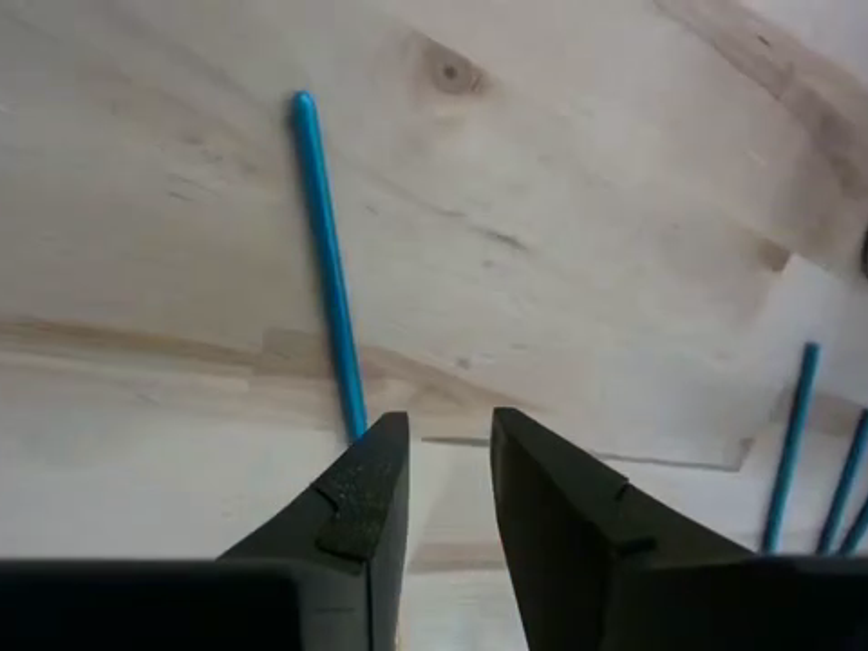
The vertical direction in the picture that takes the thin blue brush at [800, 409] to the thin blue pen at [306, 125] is up.
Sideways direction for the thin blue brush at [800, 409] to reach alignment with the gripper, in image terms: left.
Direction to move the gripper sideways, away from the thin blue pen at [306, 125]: right.
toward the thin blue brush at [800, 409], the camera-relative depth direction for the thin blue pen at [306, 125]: farther
